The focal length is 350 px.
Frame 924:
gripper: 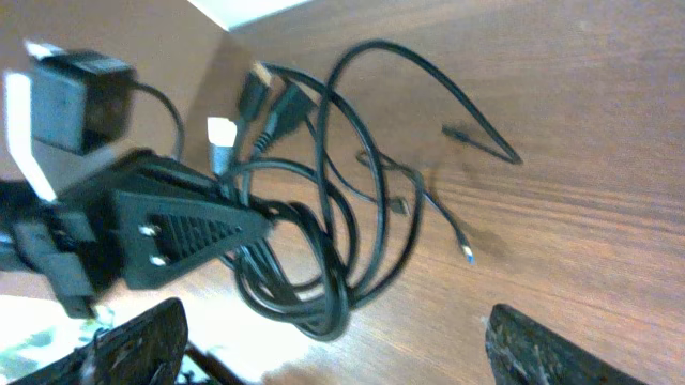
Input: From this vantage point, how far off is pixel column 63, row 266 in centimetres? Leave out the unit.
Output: 16.8
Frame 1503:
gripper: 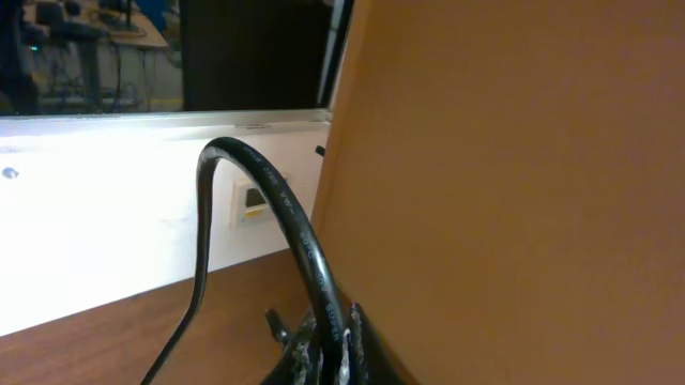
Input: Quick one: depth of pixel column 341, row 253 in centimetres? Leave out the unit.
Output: 90.5
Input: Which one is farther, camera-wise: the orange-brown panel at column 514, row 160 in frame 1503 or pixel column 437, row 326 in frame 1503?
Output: pixel column 437, row 326 in frame 1503
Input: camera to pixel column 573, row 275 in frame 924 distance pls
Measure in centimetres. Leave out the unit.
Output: 30.6
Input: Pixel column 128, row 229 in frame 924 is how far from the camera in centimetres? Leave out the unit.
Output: 18.1
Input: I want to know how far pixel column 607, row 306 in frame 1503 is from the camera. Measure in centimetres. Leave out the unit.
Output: 46.5
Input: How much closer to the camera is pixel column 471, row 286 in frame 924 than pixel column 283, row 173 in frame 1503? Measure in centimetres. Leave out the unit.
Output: 47.1
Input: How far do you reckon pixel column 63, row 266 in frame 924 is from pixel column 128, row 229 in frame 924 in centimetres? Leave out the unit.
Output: 3.2
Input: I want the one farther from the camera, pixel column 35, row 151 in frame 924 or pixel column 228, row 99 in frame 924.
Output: pixel column 228, row 99 in frame 924
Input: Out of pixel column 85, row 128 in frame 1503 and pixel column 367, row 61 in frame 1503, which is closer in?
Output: pixel column 85, row 128 in frame 1503
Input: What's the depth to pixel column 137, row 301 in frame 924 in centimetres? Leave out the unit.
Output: 76.7
